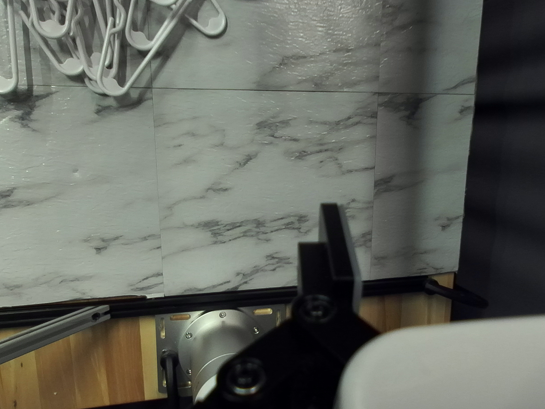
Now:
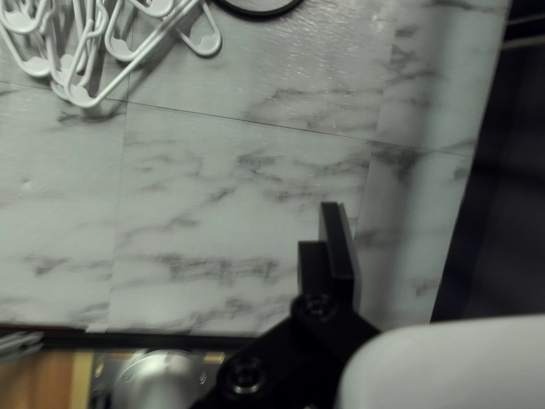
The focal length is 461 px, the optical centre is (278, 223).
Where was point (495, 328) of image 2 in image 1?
on the gripper
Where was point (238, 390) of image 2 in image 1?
on the gripper
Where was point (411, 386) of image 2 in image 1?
on the gripper
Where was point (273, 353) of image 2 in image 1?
on the gripper
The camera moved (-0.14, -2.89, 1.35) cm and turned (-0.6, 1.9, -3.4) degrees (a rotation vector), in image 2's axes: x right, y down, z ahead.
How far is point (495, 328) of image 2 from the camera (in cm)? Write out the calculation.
Match in image 1: it moves with the camera, so can't triangulate
Estimated depth: about 7.6 cm
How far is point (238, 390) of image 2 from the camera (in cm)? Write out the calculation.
Match in image 1: it moves with the camera, so can't triangulate
Estimated depth: about 8.9 cm
